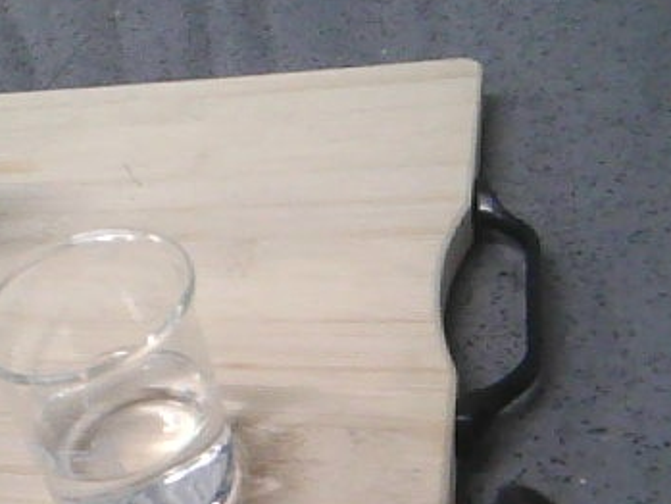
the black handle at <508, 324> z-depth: 282 mm.
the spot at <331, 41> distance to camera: 462 mm.
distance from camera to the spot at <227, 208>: 319 mm.
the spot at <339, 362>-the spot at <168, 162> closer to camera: The spot at <339, 362>.
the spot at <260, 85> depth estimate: 391 mm.
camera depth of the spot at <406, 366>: 245 mm.
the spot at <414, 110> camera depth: 356 mm.
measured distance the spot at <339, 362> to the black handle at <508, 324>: 60 mm.
